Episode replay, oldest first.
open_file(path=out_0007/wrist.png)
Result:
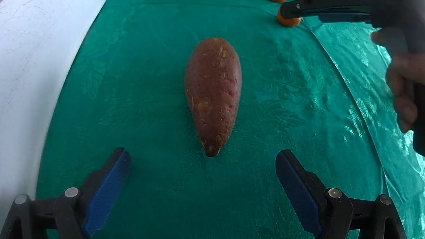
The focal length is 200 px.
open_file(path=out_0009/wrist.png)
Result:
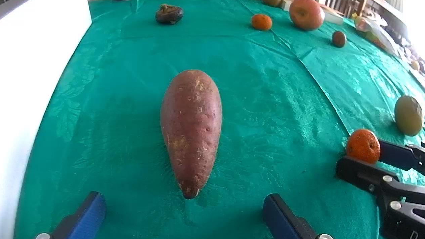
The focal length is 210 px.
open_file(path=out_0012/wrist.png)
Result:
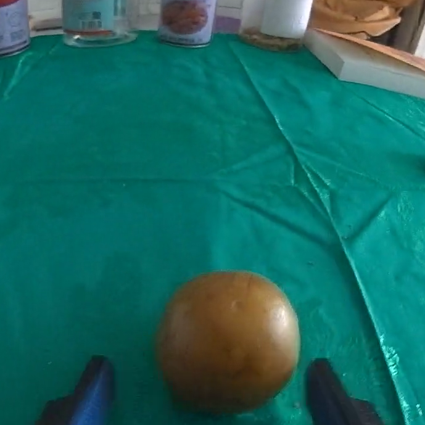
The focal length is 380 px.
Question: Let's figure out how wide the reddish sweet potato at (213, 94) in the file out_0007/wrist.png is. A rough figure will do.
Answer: 3 cm

